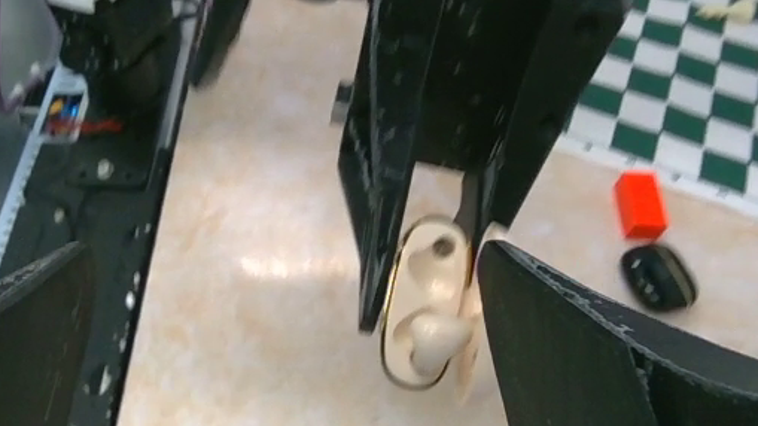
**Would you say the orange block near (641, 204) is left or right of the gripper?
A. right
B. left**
A

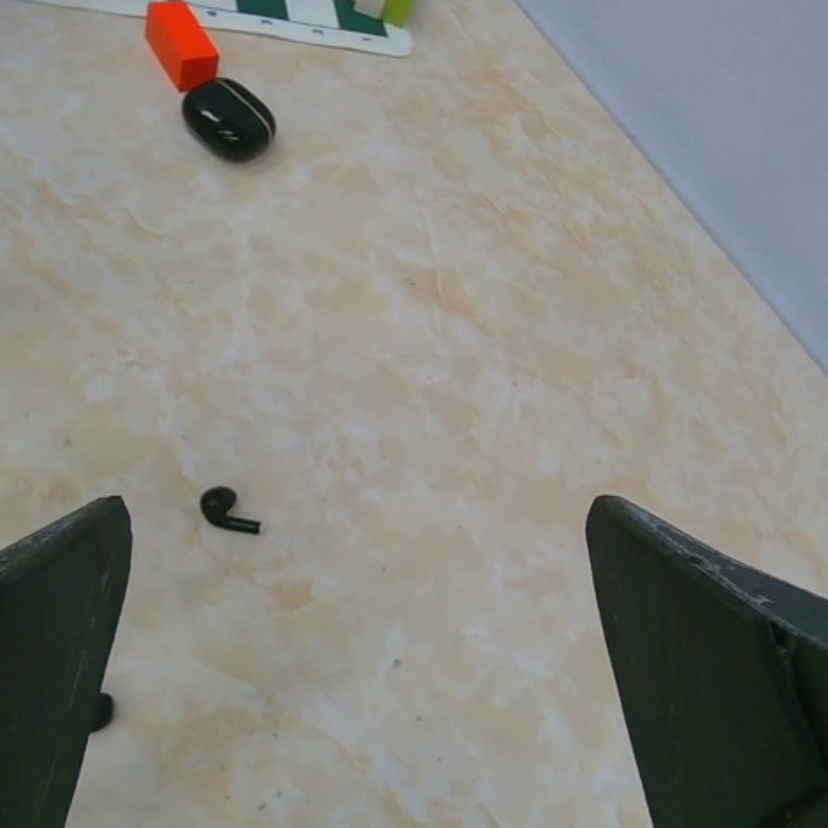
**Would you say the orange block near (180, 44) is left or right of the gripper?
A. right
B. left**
B

